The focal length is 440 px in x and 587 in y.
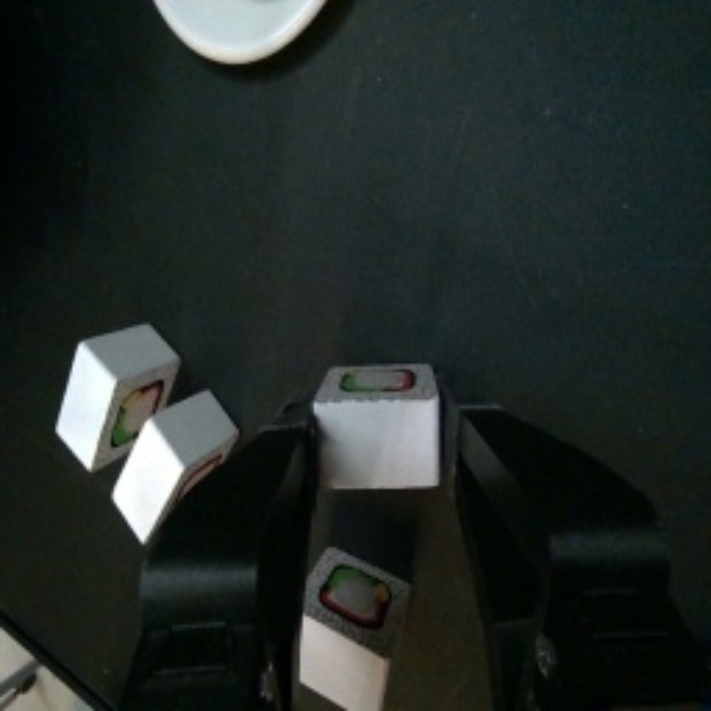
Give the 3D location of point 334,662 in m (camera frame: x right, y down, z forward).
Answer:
(-0.008, 0.079, 0.148)

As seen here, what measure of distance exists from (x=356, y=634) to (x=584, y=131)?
0.141 meters

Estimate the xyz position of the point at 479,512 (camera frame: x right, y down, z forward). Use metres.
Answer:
(0.033, 0.032, 0.117)

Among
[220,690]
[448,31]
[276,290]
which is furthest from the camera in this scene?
[276,290]

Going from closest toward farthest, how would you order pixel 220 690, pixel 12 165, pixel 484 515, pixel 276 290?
pixel 220 690, pixel 484 515, pixel 276 290, pixel 12 165

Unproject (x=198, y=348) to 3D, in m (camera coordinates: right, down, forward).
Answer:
(-0.072, -0.002, 0.196)

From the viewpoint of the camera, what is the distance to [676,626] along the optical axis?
2.71 inches

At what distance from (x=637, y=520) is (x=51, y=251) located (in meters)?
0.265

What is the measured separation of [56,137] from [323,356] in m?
0.164

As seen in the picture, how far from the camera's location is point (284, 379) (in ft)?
0.595

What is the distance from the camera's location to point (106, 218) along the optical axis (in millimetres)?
208

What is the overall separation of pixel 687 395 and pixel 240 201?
16.5 centimetres

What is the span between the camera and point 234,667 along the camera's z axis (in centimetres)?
6.7

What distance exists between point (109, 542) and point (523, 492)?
0.769 ft

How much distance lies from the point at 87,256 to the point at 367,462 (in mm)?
176

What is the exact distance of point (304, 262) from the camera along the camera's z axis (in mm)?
171

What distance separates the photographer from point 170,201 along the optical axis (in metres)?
0.192

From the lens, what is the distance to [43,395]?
0.242 meters

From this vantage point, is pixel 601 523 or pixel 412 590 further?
pixel 412 590

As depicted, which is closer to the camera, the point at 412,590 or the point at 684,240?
the point at 684,240

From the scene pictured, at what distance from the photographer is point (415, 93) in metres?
0.148

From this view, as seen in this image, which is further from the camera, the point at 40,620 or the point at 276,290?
the point at 40,620

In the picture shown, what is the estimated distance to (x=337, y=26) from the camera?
155mm
